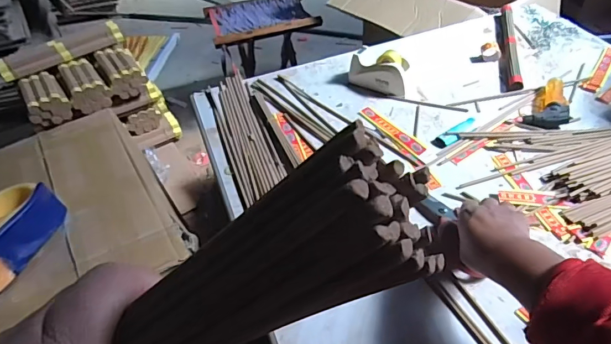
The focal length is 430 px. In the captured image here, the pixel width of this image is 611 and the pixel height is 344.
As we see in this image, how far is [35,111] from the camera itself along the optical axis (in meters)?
1.136

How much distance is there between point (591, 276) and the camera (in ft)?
0.980

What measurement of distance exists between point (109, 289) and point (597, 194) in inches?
22.74

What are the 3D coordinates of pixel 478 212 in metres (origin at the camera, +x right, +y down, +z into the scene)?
(0.180, 0.042, 0.433)

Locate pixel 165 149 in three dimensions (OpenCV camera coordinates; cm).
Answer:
(-41.2, -6.6, 135.1)

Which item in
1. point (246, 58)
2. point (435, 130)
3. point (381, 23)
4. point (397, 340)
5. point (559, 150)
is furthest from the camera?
point (246, 58)

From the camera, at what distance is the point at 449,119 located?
686mm

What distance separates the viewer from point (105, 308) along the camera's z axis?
0.148 m

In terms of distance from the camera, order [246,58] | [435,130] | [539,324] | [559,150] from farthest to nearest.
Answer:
[246,58], [435,130], [559,150], [539,324]

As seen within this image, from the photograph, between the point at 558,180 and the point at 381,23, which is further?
the point at 381,23

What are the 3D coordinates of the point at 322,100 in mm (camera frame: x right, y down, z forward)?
(31, -124, 760)

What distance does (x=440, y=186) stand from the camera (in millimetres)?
588

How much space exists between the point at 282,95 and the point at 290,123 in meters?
0.081

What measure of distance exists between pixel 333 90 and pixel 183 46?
49.52 inches

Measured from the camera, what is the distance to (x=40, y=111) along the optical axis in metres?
1.137

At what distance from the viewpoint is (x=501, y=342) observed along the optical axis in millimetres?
422

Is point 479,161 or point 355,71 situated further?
point 355,71

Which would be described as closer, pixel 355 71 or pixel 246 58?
pixel 355 71

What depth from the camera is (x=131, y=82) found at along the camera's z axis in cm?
122.7

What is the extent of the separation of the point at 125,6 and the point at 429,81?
184.6 centimetres

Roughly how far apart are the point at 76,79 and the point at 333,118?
0.812 m

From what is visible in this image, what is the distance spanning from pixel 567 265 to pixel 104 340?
0.326 metres
